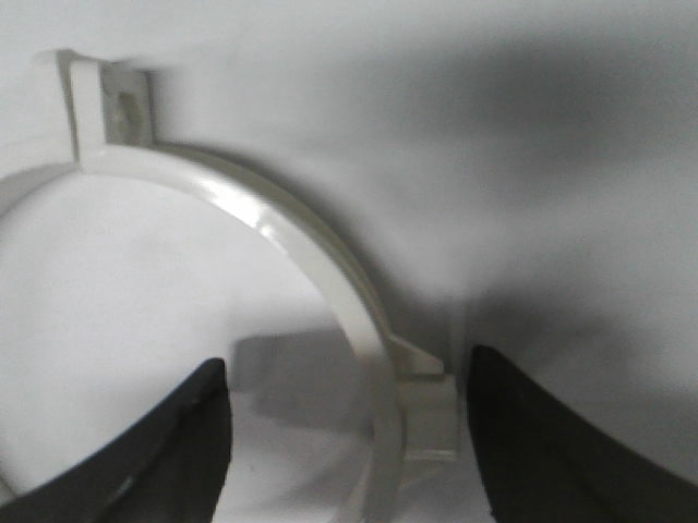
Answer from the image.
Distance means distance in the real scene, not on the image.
I'd like to know the distance between point (24, 287) and point (449, 21). A rough figure will do. Answer: About 11 cm, straight-line.
Tell me how far it is between point (579, 20) and point (312, 189). A rough figure will do. Answer: About 6 cm apart.
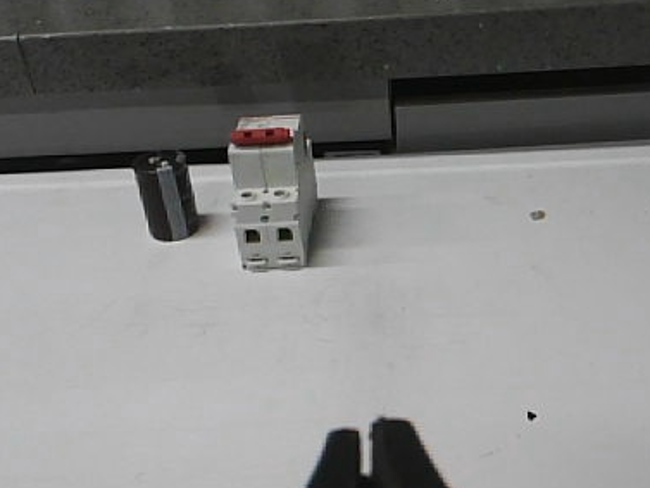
I'd like to know the distance between point (269, 295) and point (362, 147). A rough figure will do. Answer: About 17 cm, straight-line.
Tell me how far it is between point (152, 362) and point (431, 142). A rough figure will do. Answer: About 26 cm apart.
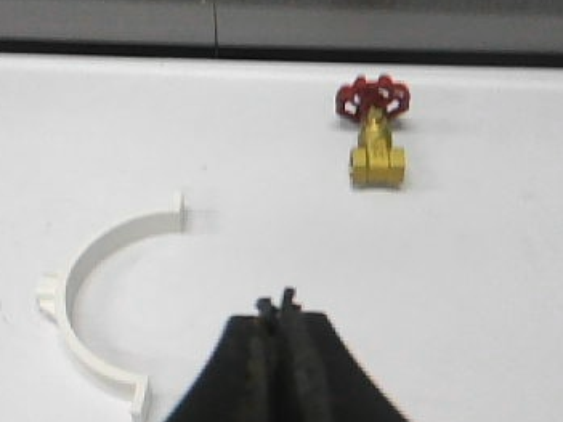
I'd like to know the distance between point (348, 267) and point (127, 13). A rough figure will do. Answer: About 26 cm, straight-line.
Tell me how far it is between point (145, 236) and point (417, 89). A rough figure will do. Answer: About 24 cm apart.
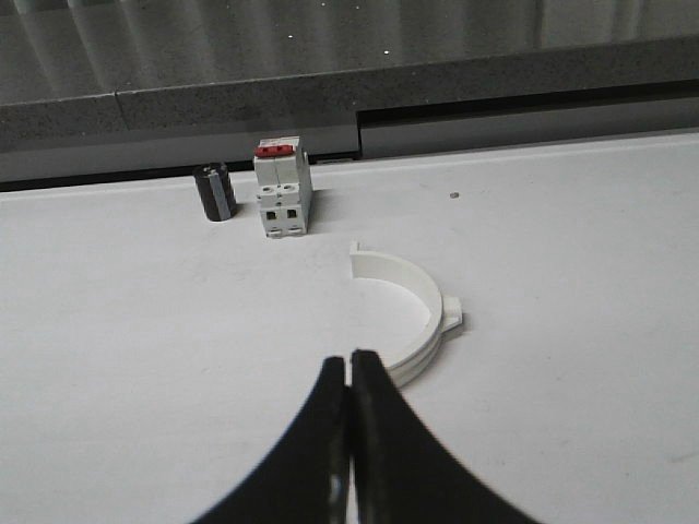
I'd like to know the distance between point (18, 428) and point (284, 269). A rough figure will do. Answer: About 20 cm, straight-line.
Tell me how far it is between point (362, 356) and point (359, 236). A rough figure will do. Answer: About 34 cm apart.
